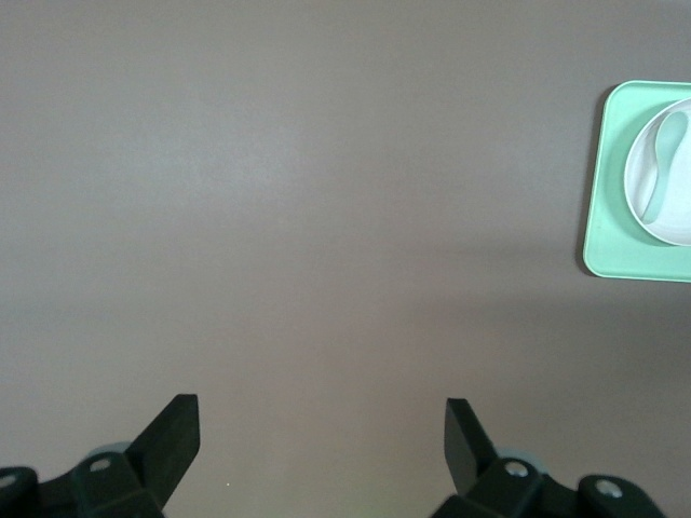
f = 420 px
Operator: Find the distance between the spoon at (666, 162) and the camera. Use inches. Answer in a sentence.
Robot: It's roughly 22.4 inches from the lens.
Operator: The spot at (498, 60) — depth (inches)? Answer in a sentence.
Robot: The camera is 22.1 inches from the spot at (498, 60).
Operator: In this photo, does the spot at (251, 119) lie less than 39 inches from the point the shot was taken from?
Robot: Yes
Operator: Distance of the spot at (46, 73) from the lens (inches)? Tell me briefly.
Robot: About 22.7 inches.
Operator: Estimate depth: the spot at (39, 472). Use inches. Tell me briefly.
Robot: Roughly 26.3 inches from the viewpoint.
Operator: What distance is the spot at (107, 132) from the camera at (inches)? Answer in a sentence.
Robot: It's about 23.1 inches away.
